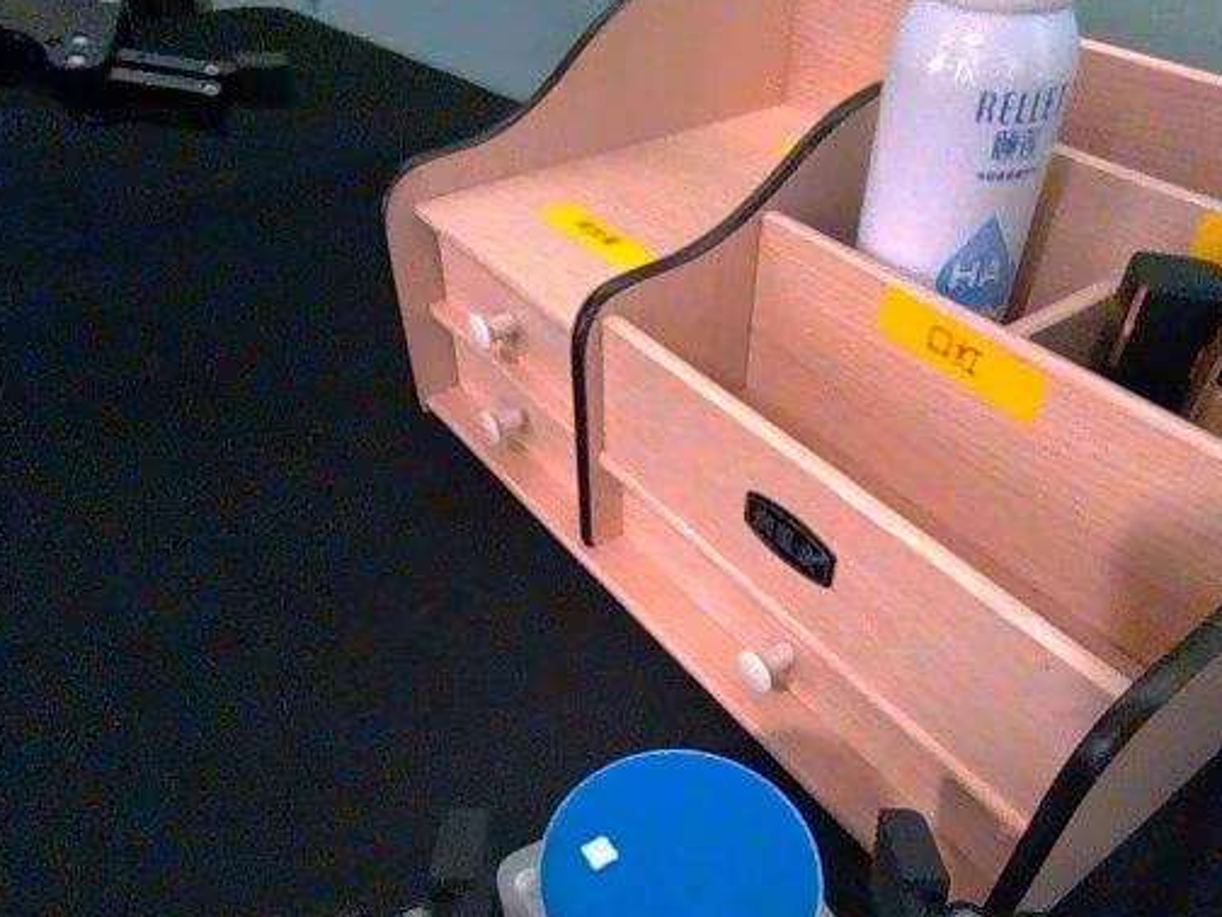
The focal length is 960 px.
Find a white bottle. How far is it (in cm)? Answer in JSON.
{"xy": [980, 127], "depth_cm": 22.1}
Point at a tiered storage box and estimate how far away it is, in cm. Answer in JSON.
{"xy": [1012, 561], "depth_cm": 24.7}
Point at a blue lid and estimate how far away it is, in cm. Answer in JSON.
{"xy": [684, 889], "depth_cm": 17.0}
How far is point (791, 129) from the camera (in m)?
0.379
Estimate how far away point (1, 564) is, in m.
0.316
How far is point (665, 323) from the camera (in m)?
0.274
